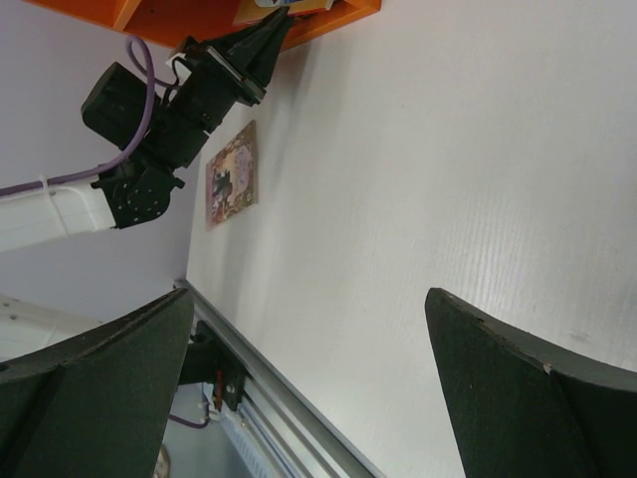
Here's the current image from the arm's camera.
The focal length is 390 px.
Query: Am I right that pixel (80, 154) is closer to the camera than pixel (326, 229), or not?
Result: no
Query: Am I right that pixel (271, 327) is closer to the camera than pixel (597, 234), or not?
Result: no
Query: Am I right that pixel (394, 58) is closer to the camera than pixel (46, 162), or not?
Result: yes
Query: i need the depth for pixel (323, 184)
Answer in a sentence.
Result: Along the camera's viewing axis, pixel (323, 184) is 42.5 cm out.
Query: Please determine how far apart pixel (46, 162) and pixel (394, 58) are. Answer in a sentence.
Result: A straight line from pixel (46, 162) to pixel (394, 58) would be 67.0 cm long.
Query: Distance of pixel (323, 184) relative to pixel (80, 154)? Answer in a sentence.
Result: The Euclidean distance from pixel (80, 154) to pixel (323, 184) measures 55.8 cm.
